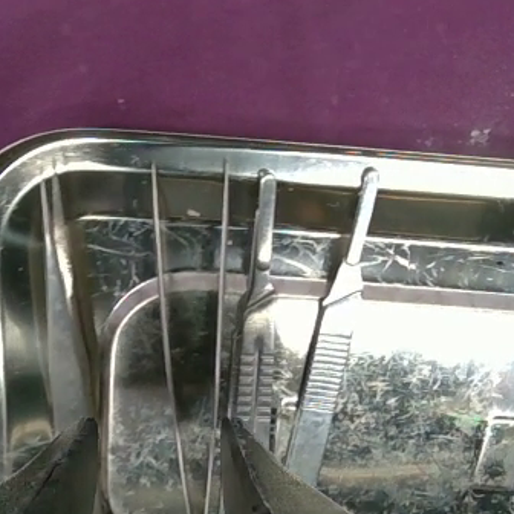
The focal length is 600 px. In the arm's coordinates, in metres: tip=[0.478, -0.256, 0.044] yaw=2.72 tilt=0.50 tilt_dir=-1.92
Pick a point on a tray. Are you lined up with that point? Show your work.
Tray: pixel (505, 406)
Spot straight below the gripper: (166, 390)
Gap right in the image: about 0.096 m
Gap up in the image: about -0.003 m
Image right, in the arm's axes = (cos(yaw), sin(yaw)) = (cos(2.72), sin(2.72)) = (-0.912, 0.409)
Image up, in the arm's axes = (-sin(yaw), cos(yaw)) = (-0.409, -0.912)
Move = gap right * image right + gap up * image up = 0.096 * (-0.912, 0.409) + (-0.003) * (-0.409, -0.912) = (-0.086, 0.042) m
Goal = tip + move = (0.478, -0.256) + (-0.086, 0.042) = (0.392, -0.214) m
Distance to move = sqrt((-0.086)^2 + 0.042^2) = 0.096 m
Lined up (within 0.02 m)? 0.096 >= 0.02, so no
